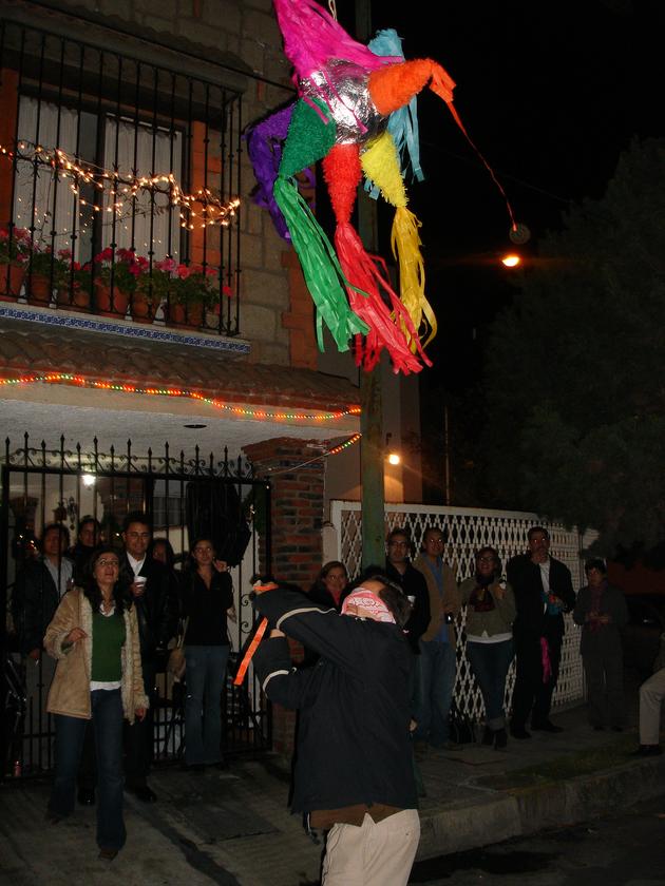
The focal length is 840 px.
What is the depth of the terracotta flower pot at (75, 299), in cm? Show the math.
Edge pixels: (56, 299), (90, 299)
True size ≈ 28.8 cm
Size in the image = 90 - 56 = 34 px
Depth = focal length · true size / size in the image = 840 · 28.8 / 34 = 711.5 cm
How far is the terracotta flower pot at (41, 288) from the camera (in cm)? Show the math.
Edge pixels: (39, 274), (40, 306)
True size ≈ 27.0 cm
Size in the image = √((40 - 39)² + (306 - 274)²) = 32 px
Depth = focal length · true size / size in the image = 840 · 27.0 / 32 = 708.8 cm
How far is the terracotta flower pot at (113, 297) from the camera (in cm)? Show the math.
Edge pixels: (97, 280), (123, 318)
True size ≈ 40.7 cm
Size in the image = √((123 - 97)² + (318 - 280)²) = 46 px
Depth = focal length · true size / size in the image = 840 · 40.7 / 46 = 743.2 cm
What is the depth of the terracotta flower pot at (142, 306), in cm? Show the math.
Edge pixels: (141, 293), (141, 323)
True size ≈ 26.8 cm
Size in the image = 323 - 293 = 30 px
Depth = focal length · true size / size in the image = 840 · 26.8 / 30 = 750.4 cm
